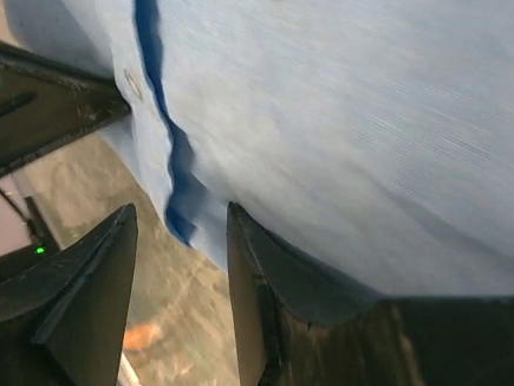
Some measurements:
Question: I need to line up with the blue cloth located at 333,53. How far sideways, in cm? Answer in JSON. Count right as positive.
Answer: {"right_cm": 3.3}

